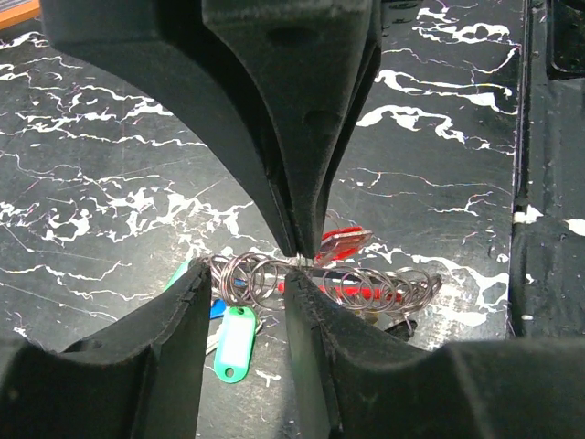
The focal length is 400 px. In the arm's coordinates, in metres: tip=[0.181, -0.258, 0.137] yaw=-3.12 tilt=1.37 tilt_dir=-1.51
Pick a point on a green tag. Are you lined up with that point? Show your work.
Green tag: at (236, 340)
Going straight down, the gripper lands at: (246, 270)
Error right in the image ≈ -0.029 m
Error up in the image ≈ 0.000 m
Image right, in the arm's axes = (cos(yaw), sin(yaw)) = (cos(-3.12), sin(-3.12)) = (-1.000, -0.022)
Image up, in the arm's axes = (-sin(yaw), cos(yaw)) = (0.022, -1.000)
Move = error right × image right + error up × image up = -0.029 × (-1.000, -0.022) + 0.000 × (0.022, -1.000) = (0.029, 0.001) m
Target = tip + move = (0.181, -0.258) + (0.029, 0.001) = (0.210, -0.257) m
Length of the move = √(0.029² + 0.001²) = 0.029 m
Lined up (within 0.02 m)? 0.029 ≥ 0.02, so no
